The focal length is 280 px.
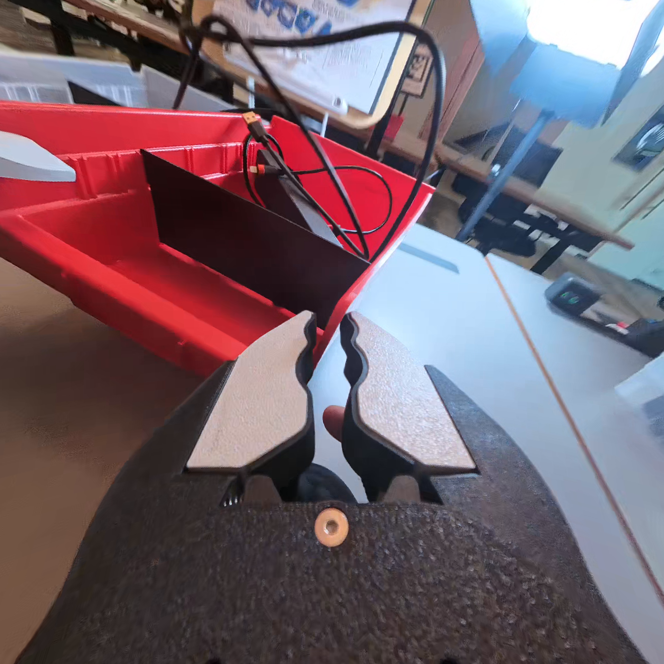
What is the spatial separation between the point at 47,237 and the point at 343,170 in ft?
0.936

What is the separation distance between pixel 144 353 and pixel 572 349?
0.623 meters

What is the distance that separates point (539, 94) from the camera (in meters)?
0.522

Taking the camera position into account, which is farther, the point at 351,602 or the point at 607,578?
the point at 607,578

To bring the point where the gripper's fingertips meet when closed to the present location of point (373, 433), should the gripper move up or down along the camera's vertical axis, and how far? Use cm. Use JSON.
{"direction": "down", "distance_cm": 3.4}

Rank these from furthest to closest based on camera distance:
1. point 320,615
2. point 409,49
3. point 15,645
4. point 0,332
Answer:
point 409,49
point 0,332
point 15,645
point 320,615

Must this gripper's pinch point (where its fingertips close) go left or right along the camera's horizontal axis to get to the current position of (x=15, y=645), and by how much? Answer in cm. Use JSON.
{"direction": "left", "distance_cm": 13.3}

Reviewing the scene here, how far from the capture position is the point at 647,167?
3.603 metres

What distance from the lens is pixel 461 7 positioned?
196.0 cm

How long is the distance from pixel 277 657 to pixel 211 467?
35 millimetres

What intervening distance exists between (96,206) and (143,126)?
0.069 meters

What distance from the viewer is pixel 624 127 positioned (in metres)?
3.418

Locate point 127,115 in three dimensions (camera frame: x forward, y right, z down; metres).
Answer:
(0.191, -0.140, -0.148)

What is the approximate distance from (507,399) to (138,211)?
42.1 centimetres

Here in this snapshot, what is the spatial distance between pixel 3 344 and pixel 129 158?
0.519 feet

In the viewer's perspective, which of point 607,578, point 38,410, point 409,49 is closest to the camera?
point 38,410

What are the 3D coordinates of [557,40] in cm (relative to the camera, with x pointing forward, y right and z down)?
(47.4, 38.4, -49.6)

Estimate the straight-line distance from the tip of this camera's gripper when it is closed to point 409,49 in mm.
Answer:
536

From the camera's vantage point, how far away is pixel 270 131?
1.064 feet

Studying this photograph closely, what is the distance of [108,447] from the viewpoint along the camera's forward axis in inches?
6.90

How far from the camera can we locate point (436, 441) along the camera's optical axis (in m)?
0.068

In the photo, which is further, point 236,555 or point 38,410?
point 38,410

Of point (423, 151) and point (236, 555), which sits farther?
point (423, 151)

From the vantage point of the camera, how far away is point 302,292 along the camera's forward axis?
21.9cm

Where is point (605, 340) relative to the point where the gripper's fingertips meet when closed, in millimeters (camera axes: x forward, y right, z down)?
(417, 550, 26)

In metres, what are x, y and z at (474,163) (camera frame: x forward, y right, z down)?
(1.693, 0.865, -1.022)

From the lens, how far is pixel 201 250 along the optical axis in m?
0.235
